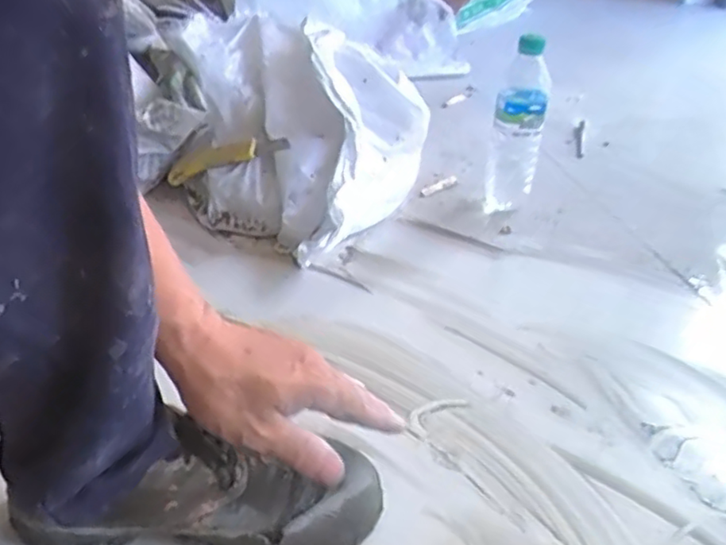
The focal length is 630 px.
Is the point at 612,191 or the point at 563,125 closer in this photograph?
the point at 612,191

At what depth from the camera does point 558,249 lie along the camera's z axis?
0.77 metres

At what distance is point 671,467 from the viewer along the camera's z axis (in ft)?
1.65

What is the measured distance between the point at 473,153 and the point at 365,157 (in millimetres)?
243

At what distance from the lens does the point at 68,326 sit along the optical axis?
290 mm

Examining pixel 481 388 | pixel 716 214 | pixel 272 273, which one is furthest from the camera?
pixel 716 214

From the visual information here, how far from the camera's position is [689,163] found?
116.9 centimetres

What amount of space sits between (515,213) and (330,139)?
0.859 ft

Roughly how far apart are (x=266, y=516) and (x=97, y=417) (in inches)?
6.34

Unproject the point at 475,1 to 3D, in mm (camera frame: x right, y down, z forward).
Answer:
(252, -606, 1421)

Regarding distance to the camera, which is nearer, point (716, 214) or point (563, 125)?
point (716, 214)

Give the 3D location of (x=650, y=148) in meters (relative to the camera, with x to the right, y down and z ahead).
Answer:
(0.525, -0.226, 1.161)

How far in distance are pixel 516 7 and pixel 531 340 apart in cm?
99.4

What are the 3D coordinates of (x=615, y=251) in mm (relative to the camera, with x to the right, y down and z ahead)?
(304, -25, 765)

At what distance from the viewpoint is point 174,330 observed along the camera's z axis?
0.37 meters

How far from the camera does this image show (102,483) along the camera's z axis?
366 mm

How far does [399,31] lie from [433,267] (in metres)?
0.75

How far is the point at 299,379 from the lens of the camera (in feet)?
1.28

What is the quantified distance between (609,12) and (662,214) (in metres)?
0.93

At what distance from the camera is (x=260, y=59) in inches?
33.71

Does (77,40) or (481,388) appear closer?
(77,40)

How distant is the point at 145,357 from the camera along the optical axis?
311 millimetres

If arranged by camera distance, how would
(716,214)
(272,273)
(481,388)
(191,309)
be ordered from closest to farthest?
1. (191,309)
2. (481,388)
3. (272,273)
4. (716,214)
